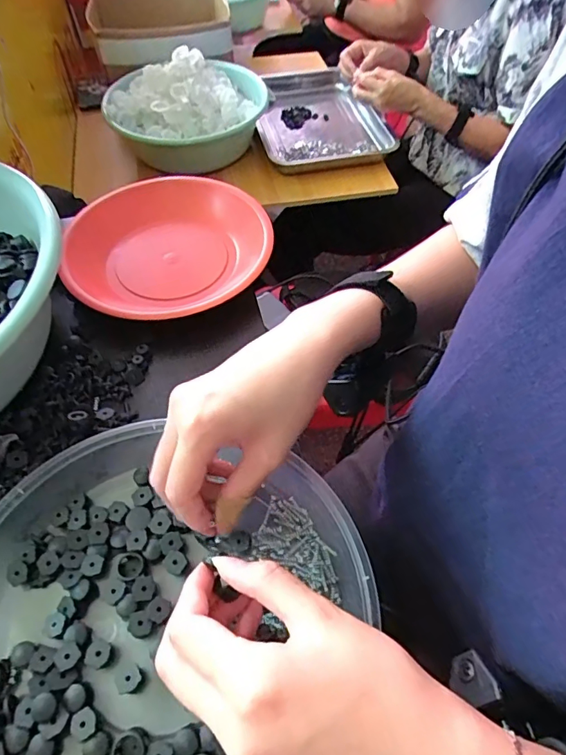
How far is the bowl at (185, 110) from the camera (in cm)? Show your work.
Endpoints: (101, 107), (267, 107)
True size ≈ 32.3 cm
Apparent size = 267 - 101 = 166 px
Focal length ≈ 470 px
Depth = focal length * true size / apparent size = 470 * 32.3 / 166 = 91.5 cm
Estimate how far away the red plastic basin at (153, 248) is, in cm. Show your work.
Endpoints: (62, 244), (273, 244)
True size ≈ 20.0 cm
Apparent size = 273 - 62 = 211 px
Depth = focal length * true size / apparent size = 470 * 20.0 / 211 = 44.5 cm
